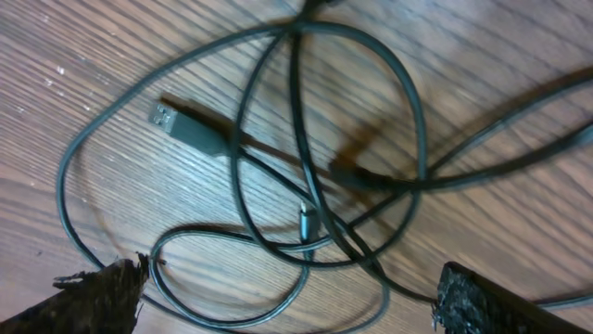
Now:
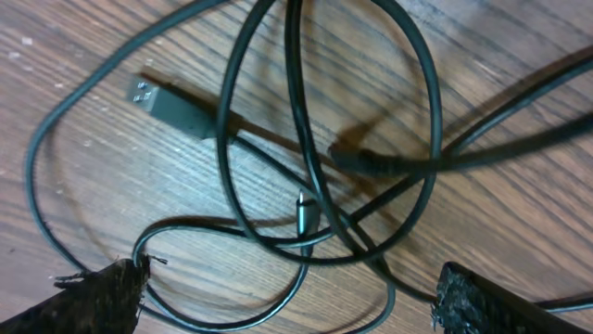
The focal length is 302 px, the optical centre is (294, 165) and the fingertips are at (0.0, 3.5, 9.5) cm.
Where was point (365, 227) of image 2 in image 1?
[362, 234]
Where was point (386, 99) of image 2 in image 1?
[379, 122]
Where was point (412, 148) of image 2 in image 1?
[402, 163]
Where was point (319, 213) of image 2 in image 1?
[319, 222]
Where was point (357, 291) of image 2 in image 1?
[355, 292]
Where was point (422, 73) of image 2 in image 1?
[409, 102]
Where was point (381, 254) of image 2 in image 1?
[376, 259]
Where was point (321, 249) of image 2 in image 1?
[322, 253]
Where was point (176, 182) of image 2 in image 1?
[191, 192]
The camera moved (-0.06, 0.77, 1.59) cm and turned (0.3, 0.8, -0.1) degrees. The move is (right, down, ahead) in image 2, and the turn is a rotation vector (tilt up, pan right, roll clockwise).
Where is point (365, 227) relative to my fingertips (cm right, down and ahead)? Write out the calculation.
Match in image 1: (362, 234)
Lens distortion: small
With the camera's turn undone = (362, 234) rotated by (-0.3, -0.8, 0.1) degrees = (358, 236)
Shift in y = 236 - 227 = 9 px, too small to triangulate
Depth by eye: about 15.7 cm
Right of the camera = (x - centre x) * depth / focal length = (365 - 294) * 15.7 / 302 = 3.7 cm
Down from the camera = (y - centre y) * depth / focal length = (227 - 165) * 15.7 / 302 = 3.2 cm
Offset = (right, down, depth) - fingertips = (3.7, 3.2, 15.7) - (0.0, 3.5, 9.5) = (3.7, -0.3, 6.2) cm
Is that point where the fingertips would close? no
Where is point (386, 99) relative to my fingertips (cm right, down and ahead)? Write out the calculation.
Match in image 1: (379, 122)
Lens distortion: small
With the camera's turn undone = (379, 122) rotated by (-0.3, -0.8, 0.1) degrees = (374, 124)
Shift in y = 124 - 99 = 25 px
Pixels from centre = 124 - 165 = -41 px
Depth = (focal length * move down - pixels from centre * move ahead) / shift = (302 * 0.77 - (-41) * 1.59) / 25 = (232.54 - (-65.19)) / 25 = 297.73 / 25 = 11.9 cm
Right of the camera = (x - centre x) * depth / focal length = (386 - 294) * 11.9 / 302 = 3.6 cm
Down from the camera = (y - centre y) * depth / focal length = (99 - 165) * 11.9 / 302 = -2.6 cm
Offset = (right, down, depth) - fingertips = (3.6, -2.6, 11.9) - (0.0, 3.5, 9.5) = (3.6, -6.1, 2.4) cm
Is that point where the fingertips would close? no
